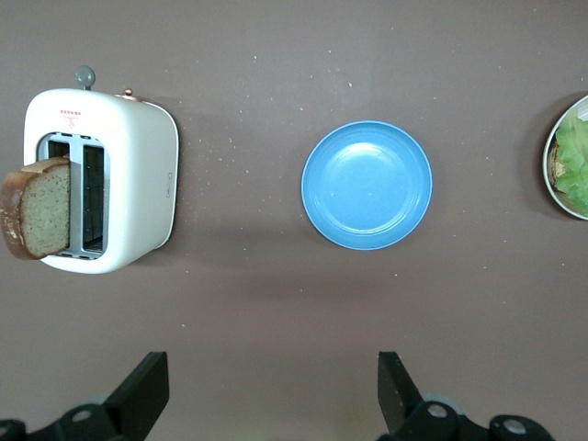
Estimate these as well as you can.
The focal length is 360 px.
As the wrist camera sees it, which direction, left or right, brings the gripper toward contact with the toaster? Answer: left
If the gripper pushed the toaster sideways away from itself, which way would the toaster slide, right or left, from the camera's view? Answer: left
